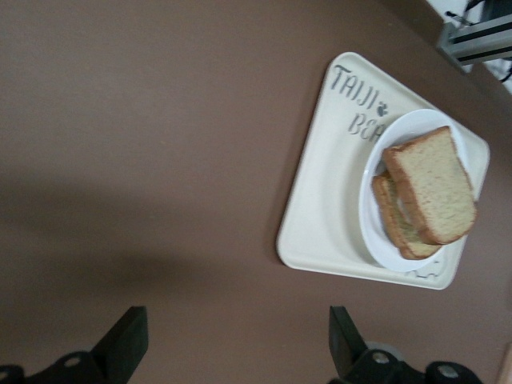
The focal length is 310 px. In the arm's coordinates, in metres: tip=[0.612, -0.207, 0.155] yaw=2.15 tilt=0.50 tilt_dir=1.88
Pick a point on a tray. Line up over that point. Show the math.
Tray: at (320, 208)
Spot straight below the gripper: (172, 230)
Error right in the image: about 0.181 m
Error up in the image: about -0.004 m
Image right, in the arm's axes = (cos(yaw), sin(yaw)) = (cos(2.15), sin(2.15)) = (-0.547, 0.837)
Image up, in the arm's axes = (-sin(yaw), cos(yaw)) = (-0.837, -0.547)
Move = error right * image right + error up * image up = 0.181 * (-0.547, 0.837) + (-0.004) * (-0.837, -0.547) = (-0.096, 0.154) m
Goal = tip + move = (0.612, -0.207) + (-0.096, 0.154) = (0.516, -0.053) m
Length of the move = sqrt((-0.096)^2 + 0.154^2) = 0.181 m
Lined up before the move (within 0.02 m)? 0.181 >= 0.02, so no
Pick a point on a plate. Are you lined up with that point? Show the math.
Plate: at (372, 225)
Spot straight below the gripper: (172, 230)
Error right in the image: about 0.271 m
Error up in the image: about -0.040 m
Image right, in the arm's axes = (cos(yaw), sin(yaw)) = (cos(2.15), sin(2.15)) = (-0.547, 0.837)
Image up, in the arm's axes = (-sin(yaw), cos(yaw)) = (-0.837, -0.547)
Move = error right * image right + error up * image up = 0.271 * (-0.547, 0.837) + (-0.040) * (-0.837, -0.547) = (-0.115, 0.249) m
Goal = tip + move = (0.612, -0.207) + (-0.115, 0.249) = (0.497, 0.042) m
Length of the move = sqrt((-0.115)^2 + 0.249^2) = 0.274 m
Lined up (within 0.02 m)? 0.274 >= 0.02, so no
